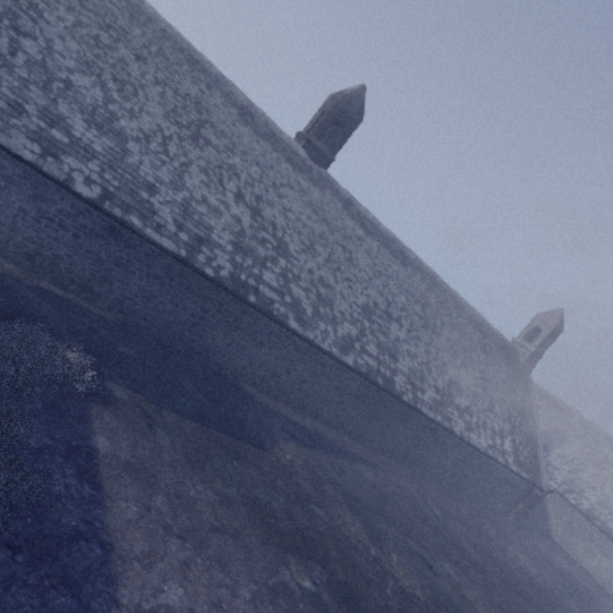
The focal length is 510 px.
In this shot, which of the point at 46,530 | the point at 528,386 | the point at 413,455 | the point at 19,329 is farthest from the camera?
the point at 528,386

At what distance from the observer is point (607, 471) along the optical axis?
1703 inches

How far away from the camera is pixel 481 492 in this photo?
30.9 m

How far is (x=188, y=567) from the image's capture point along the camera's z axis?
344 inches

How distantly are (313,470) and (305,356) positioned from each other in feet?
15.9

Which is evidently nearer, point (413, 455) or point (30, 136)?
point (30, 136)

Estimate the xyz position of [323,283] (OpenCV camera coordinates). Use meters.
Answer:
(0.61, -1.01, 21.84)

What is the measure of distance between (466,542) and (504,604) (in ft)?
11.4

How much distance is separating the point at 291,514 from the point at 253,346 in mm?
7209

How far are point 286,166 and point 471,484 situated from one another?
2068cm

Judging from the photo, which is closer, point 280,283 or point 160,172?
point 160,172

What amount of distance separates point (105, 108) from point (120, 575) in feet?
43.9

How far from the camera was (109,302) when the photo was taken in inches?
621

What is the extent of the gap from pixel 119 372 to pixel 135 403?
1276mm

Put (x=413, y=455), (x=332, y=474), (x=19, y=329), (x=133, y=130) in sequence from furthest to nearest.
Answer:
(x=413, y=455) → (x=332, y=474) → (x=133, y=130) → (x=19, y=329)

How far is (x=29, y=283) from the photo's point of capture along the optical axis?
13637mm

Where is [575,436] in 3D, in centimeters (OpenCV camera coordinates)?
(2295, 1118, 4663)

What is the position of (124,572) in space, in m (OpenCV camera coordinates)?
(-2.82, 4.07, 7.59)

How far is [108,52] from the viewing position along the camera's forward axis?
1594cm

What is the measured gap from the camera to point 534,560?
95.3 feet

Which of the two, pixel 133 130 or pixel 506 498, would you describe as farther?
pixel 506 498

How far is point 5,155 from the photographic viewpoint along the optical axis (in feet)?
41.6

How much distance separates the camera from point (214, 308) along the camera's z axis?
57.7 ft
